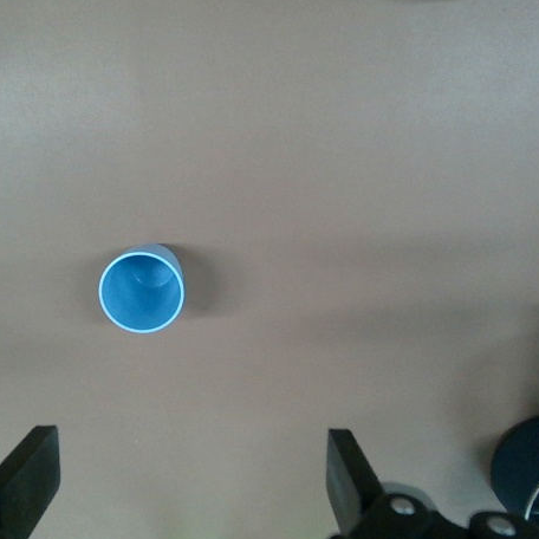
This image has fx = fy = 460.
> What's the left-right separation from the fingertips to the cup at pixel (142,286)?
8.4cm to the left
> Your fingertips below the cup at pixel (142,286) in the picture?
yes
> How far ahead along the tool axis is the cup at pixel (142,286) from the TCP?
about 36.8cm
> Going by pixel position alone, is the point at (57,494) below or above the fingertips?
below
